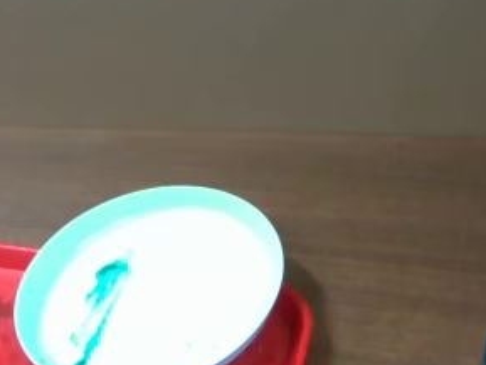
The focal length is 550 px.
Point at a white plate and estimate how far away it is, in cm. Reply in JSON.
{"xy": [175, 244], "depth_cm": 41.3}
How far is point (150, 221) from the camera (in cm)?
43.4
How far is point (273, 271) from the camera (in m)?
0.354
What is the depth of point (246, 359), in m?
0.329
